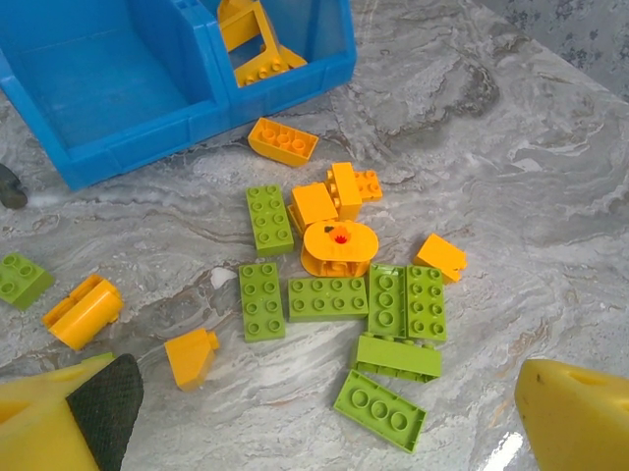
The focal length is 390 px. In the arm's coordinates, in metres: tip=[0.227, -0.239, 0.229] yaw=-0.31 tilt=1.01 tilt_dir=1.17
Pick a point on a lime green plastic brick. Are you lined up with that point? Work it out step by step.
Lime green plastic brick: at (366, 401)
Going straight down, the gripper lands at: (284, 442)
Error right in the picture: about 0.059 m
Error up in the picture: about 0.027 m
Picture right, in the arm's axes = (cos(yaw), sin(yaw)) = (cos(-0.31), sin(-0.31)) = (0.952, -0.305)
Picture up, in the arm's axes = (-sin(yaw), cos(yaw)) = (0.305, 0.952)
Move = error right * picture right + error up * picture up = 0.059 * (0.952, -0.305) + 0.027 * (0.305, 0.952) = (0.064, 0.008) m
New position = tip + move = (0.227, -0.239) + (0.064, 0.008) = (0.291, -0.231) m
Length of the move = sqrt(0.064^2 + 0.008^2) = 0.064 m
Lined up (within 0.02 m)? 0.064 >= 0.02, so no
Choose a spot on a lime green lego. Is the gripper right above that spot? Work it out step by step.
Lime green lego: at (315, 298)
Going straight down, the gripper lands at: (284, 442)
Error right in the picture: about 0.018 m
Error up in the picture: about 0.100 m
Picture right, in the arm's axes = (cos(yaw), sin(yaw)) = (cos(-0.31), sin(-0.31)) = (0.952, -0.305)
Picture up, in the arm's axes = (-sin(yaw), cos(yaw)) = (0.305, 0.952)
Move = error right * picture right + error up * picture up = 0.018 * (0.952, -0.305) + 0.100 * (0.305, 0.952) = (0.048, 0.090) m
New position = tip + move = (0.227, -0.239) + (0.048, 0.090) = (0.275, -0.149) m
Length of the move = sqrt(0.048^2 + 0.090^2) = 0.102 m
Lined up (within 0.02 m)? 0.102 >= 0.02, so no
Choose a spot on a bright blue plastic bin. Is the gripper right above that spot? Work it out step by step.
Bright blue plastic bin: at (119, 83)
Going straight down, the gripper lands at: (284, 442)
Error right in the picture: about -0.199 m
Error up in the picture: about 0.342 m
Picture right, in the arm's axes = (cos(yaw), sin(yaw)) = (cos(-0.31), sin(-0.31)) = (0.952, -0.305)
Picture up, in the arm's axes = (-sin(yaw), cos(yaw)) = (0.305, 0.952)
Move = error right * picture right + error up * picture up = -0.199 * (0.952, -0.305) + 0.342 * (0.305, 0.952) = (-0.085, 0.386) m
New position = tip + move = (0.227, -0.239) + (-0.085, 0.386) = (0.142, 0.147) m
Length of the move = sqrt((-0.085)^2 + 0.386^2) = 0.395 m
Lined up (within 0.02 m)? 0.395 >= 0.02, so no
